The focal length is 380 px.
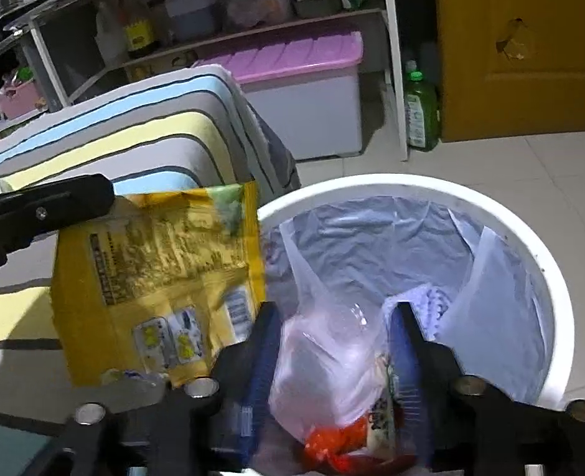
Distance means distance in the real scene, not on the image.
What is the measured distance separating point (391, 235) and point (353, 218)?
37 millimetres

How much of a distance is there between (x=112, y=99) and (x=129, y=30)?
2.907ft

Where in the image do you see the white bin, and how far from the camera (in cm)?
(553, 274), 18.9 cm

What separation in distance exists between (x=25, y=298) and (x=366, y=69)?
51.40 inches

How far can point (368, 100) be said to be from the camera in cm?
135.2

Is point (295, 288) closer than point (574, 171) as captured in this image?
Yes

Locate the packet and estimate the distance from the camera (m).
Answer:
(161, 274), 0.167 m

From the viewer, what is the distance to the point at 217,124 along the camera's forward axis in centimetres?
38.0

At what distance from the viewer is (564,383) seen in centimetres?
14.4

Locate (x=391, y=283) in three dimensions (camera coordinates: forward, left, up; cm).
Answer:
(35.4, -9.3, -4.4)

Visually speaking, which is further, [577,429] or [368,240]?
[368,240]

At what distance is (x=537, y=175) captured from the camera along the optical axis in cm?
90.8

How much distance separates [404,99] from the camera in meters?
0.931

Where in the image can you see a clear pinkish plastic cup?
(329,361)

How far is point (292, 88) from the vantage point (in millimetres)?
967

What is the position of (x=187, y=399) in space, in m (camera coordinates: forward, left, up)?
(0.074, 0.023, -0.034)

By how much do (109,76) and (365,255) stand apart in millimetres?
1347

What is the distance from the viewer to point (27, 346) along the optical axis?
19.3 cm

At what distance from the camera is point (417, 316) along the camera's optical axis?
315 millimetres

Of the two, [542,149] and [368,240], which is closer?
[368,240]
